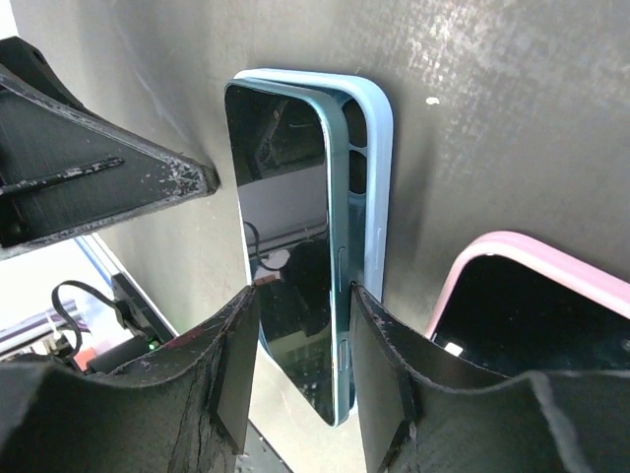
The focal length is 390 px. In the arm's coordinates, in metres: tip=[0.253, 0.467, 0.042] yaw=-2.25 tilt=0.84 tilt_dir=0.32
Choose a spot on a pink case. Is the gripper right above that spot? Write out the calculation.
Pink case: at (589, 281)
Where the gripper would land: (309, 289)
Error right in the picture: about 0.083 m
Error up in the picture: about 0.036 m
Picture right, in the arm's axes = (cos(yaw), sin(yaw)) = (cos(-2.25), sin(-2.25)) = (-0.628, -0.778)
Picture up, in the arm's axes = (-sin(yaw), cos(yaw)) = (0.778, -0.628)
Move = error right * picture right + error up * picture up = 0.083 * (-0.628, -0.778) + 0.036 * (0.778, -0.628) = (-0.024, -0.087) m
Target = tip + move = (0.253, 0.467) + (-0.024, -0.087) = (0.229, 0.380) m
Length of the move = sqrt((-0.024)^2 + (-0.087)^2) = 0.090 m
Lined up (within 0.02 m)? 0.090 >= 0.02, so no
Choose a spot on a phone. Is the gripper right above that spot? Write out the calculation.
Phone: at (522, 305)
Where the gripper would land: (309, 289)
Error right in the picture: about 0.071 m
Error up in the picture: about 0.022 m (measured parallel to the ground, though from here the point appears below the landing spot)
Picture right, in the arm's axes = (cos(yaw), sin(yaw)) = (cos(-2.25), sin(-2.25)) = (-0.628, -0.778)
Picture up, in the arm's axes = (-sin(yaw), cos(yaw)) = (0.778, -0.628)
Move = error right * picture right + error up * picture up = 0.071 * (-0.628, -0.778) + 0.022 * (0.778, -0.628) = (-0.027, -0.069) m
Target = tip + move = (0.253, 0.467) + (-0.027, -0.069) = (0.226, 0.398) m
Length of the move = sqrt((-0.027)^2 + (-0.069)^2) = 0.074 m
Lined up (within 0.02 m)? 0.074 >= 0.02, so no
